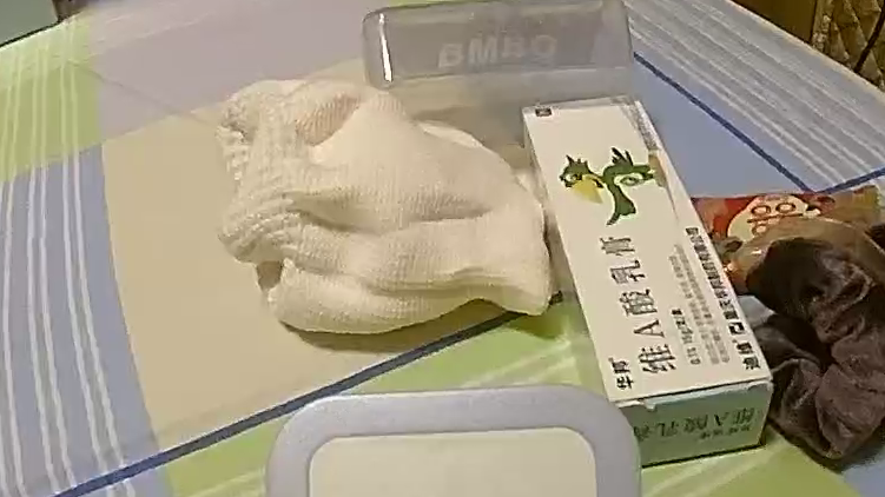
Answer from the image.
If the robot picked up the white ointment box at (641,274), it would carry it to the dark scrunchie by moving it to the right in the frame.
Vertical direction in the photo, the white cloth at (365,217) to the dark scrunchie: down.
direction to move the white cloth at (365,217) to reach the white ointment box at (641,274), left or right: right
